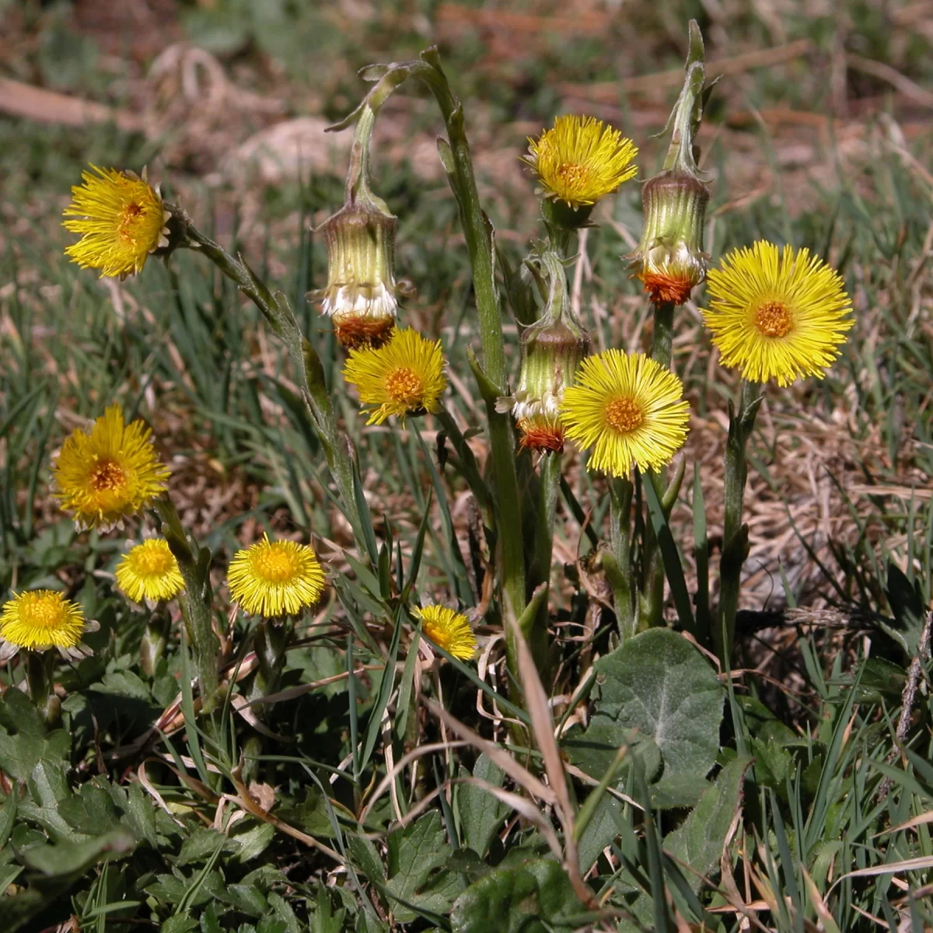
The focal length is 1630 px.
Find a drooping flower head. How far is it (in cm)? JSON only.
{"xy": [547, 368], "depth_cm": 32.0}
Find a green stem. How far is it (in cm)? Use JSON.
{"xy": [298, 358], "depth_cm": 33.0}
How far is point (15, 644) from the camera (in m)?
0.341
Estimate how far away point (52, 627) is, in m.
0.340
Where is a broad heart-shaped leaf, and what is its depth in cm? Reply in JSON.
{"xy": [658, 704], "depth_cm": 34.6}
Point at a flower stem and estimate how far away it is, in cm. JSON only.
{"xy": [735, 517], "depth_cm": 34.1}
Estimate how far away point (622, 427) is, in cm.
31.4
